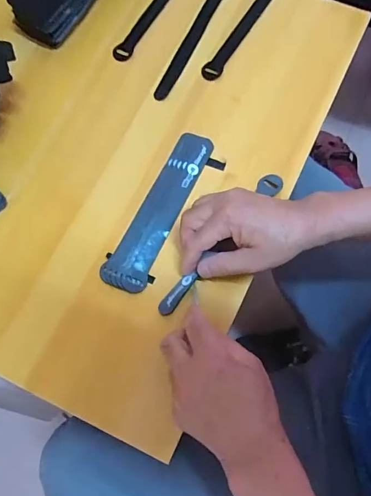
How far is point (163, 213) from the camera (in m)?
0.421
